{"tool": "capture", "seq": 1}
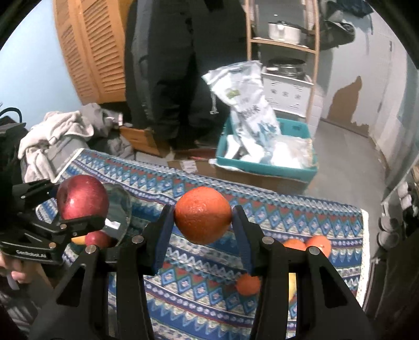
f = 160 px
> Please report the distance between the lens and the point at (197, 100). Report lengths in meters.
0.611
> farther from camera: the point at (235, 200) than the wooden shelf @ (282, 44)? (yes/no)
no
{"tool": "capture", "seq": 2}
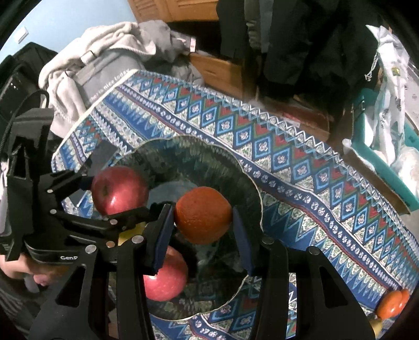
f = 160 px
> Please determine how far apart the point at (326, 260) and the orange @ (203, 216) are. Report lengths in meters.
0.085
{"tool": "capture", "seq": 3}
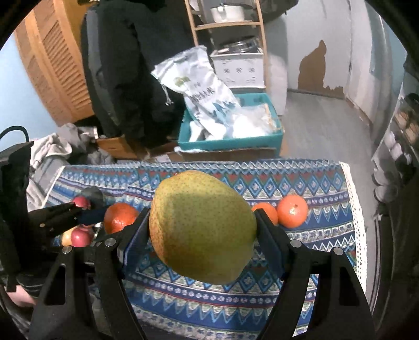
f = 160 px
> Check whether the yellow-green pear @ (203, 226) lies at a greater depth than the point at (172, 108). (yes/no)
no
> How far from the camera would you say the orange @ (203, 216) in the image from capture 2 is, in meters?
0.110
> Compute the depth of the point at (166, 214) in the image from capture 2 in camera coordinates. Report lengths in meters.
0.104
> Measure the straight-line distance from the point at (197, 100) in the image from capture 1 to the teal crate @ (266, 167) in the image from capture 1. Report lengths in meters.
0.377
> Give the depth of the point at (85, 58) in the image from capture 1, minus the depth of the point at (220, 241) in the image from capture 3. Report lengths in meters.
0.537
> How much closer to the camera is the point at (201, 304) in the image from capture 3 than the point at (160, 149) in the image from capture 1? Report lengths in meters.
0.786
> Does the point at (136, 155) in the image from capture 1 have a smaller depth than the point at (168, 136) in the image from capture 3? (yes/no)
no
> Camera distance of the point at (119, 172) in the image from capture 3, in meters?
0.478
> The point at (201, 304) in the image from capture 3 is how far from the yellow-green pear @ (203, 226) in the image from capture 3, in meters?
0.261
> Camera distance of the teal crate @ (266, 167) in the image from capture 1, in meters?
0.478
